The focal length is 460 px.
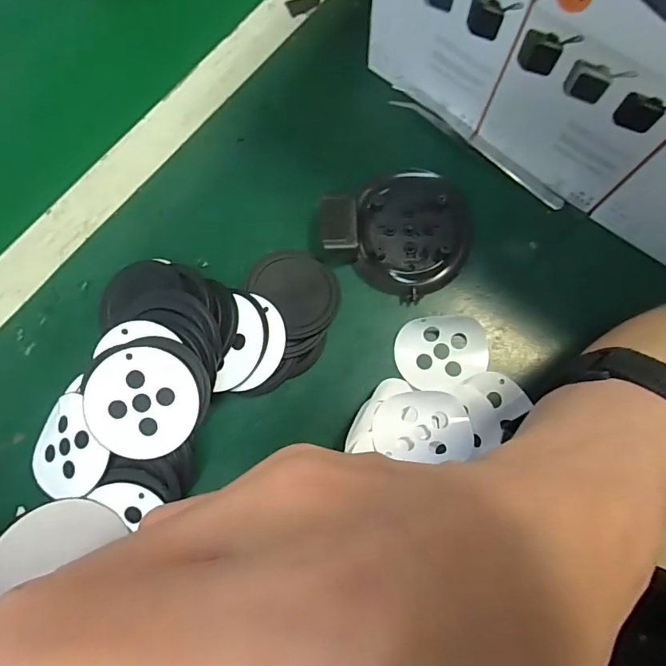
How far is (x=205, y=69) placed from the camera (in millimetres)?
357

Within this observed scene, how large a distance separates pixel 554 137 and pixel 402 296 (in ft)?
0.455

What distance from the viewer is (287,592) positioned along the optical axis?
0.060 m

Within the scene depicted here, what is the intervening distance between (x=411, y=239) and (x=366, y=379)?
10.2 centimetres

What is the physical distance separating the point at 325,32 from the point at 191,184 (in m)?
0.157

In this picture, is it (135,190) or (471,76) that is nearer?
(471,76)

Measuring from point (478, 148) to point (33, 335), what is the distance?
0.334 metres

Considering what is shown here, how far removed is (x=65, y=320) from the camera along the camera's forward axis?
12.26 inches

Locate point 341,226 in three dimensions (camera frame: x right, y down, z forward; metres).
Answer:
(0.006, -0.069, 0.306)

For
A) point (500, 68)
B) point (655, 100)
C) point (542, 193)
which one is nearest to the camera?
point (655, 100)

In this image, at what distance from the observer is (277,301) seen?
299 mm

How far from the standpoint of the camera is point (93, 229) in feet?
1.064

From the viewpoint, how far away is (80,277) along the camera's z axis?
0.318m

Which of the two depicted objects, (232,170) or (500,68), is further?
(232,170)

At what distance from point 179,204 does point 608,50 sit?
270 millimetres

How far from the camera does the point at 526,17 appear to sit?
0.810 feet

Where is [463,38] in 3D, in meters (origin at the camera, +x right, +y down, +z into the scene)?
(0.078, -0.175, 0.281)

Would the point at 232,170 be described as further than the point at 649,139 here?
Yes

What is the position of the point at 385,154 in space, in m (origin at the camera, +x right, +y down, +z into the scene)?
(0.038, -0.128, 0.335)

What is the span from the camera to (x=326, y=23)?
0.362 meters

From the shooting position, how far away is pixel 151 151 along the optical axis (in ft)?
1.107

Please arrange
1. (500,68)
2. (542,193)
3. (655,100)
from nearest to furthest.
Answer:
(655,100) → (500,68) → (542,193)

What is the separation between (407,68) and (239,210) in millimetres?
154
